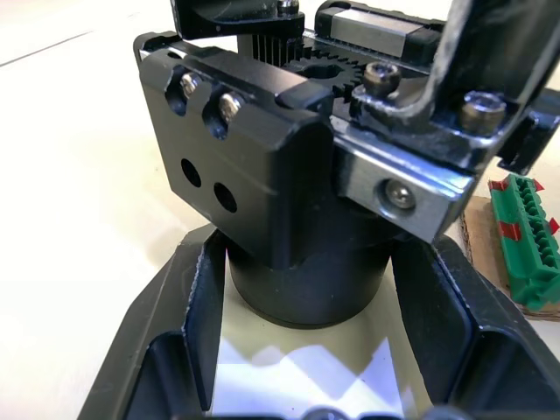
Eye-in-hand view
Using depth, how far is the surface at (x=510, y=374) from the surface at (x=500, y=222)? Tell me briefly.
65 mm
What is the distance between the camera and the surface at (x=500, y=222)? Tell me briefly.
109 mm, roughly.
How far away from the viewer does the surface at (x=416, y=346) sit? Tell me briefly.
About 75 mm from the camera.
